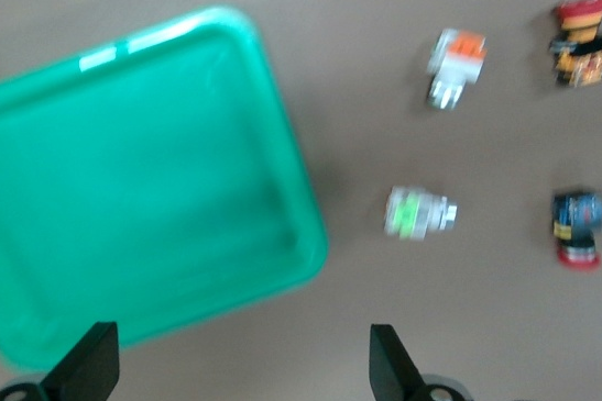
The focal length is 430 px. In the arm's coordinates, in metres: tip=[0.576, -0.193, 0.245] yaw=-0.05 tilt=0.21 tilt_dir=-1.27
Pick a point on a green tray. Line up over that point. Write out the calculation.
Green tray: at (116, 201)
Spot straight below the gripper: (241, 163)
Offset right in the picture ~ -0.121 m
Offset up in the picture ~ -0.034 m
Picture right, in the arm's axes = (cos(yaw), sin(yaw)) = (cos(-0.05), sin(-0.05)) = (0.999, -0.050)
Picture up, in the arm's axes = (-sin(yaw), cos(yaw)) = (0.050, 0.999)
Move = offset right * picture right + offset up * picture up = -0.121 * (0.999, -0.050) + (-0.034) * (0.050, 0.999) = (-0.123, -0.028) m
New position = tip + move = (0.576, -0.193) + (-0.123, -0.028) = (0.453, -0.221) m
Distance to move = sqrt((-0.123)**2 + (-0.028)**2) = 0.126 m
Already lined up (within 0.02 m)? 0.126 >= 0.02, so no
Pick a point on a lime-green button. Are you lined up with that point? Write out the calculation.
Lime-green button: at (417, 214)
Spot straight below the gripper: (241, 163)
Offset right in the picture ~ 0.171 m
Offset up in the picture ~ -0.055 m
Picture right, in the arm's axes = (cos(yaw), sin(yaw)) = (cos(-0.05), sin(-0.05)) = (0.999, -0.050)
Picture up, in the arm's axes = (-sin(yaw), cos(yaw)) = (0.050, 0.999)
Move = offset right * picture right + offset up * picture up = 0.171 * (0.999, -0.050) + (-0.055) * (0.050, 0.999) = (0.168, -0.063) m
New position = tip + move = (0.576, -0.193) + (0.168, -0.063) = (0.744, -0.256) m
Distance to move = sqrt(0.168**2 + (-0.063)**2) = 0.179 m
Lined up (within 0.02 m)? 0.179 >= 0.02, so no
